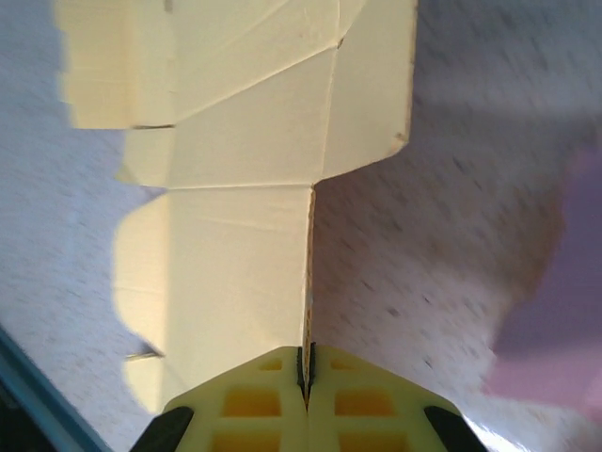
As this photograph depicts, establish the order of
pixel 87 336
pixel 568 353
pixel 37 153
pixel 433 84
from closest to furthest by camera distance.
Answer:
pixel 568 353 < pixel 433 84 < pixel 87 336 < pixel 37 153

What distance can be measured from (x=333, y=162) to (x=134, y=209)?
0.561 feet

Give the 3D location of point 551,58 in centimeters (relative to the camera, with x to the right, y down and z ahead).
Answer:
(8.8, -6.0, 12.9)

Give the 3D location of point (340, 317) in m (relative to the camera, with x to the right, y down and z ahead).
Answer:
(0.018, 0.041, 0.172)

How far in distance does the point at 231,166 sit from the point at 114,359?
0.604ft

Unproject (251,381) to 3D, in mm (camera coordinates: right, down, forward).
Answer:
(-10, 29, 71)

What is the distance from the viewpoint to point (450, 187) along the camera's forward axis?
147 mm

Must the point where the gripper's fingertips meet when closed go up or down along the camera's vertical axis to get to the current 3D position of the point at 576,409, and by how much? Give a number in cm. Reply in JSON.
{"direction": "down", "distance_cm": 2.8}

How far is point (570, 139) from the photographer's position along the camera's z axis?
0.414ft

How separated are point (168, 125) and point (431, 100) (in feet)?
0.479

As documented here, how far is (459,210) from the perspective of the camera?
145 millimetres

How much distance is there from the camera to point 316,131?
0.441ft

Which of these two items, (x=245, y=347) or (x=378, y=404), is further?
(x=245, y=347)

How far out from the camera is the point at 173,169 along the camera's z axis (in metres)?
0.210

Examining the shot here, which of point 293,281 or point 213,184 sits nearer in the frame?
point 293,281

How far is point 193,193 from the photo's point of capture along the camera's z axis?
19.5cm

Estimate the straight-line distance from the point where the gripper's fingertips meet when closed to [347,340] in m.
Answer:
0.082

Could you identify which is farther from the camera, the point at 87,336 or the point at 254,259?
the point at 87,336

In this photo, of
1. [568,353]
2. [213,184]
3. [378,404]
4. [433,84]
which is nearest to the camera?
[378,404]

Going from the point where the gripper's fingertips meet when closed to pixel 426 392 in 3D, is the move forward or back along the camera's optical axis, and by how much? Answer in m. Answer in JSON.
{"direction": "back", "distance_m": 0.026}

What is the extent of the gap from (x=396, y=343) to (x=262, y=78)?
0.127 metres

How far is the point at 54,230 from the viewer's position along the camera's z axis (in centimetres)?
30.5

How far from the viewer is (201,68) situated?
0.628ft

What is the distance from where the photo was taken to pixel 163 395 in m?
0.221

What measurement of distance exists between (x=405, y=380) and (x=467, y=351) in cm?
8.8

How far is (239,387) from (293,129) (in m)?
0.101

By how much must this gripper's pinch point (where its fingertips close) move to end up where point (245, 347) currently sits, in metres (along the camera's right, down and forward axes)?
(-0.026, 0.017, 0.070)
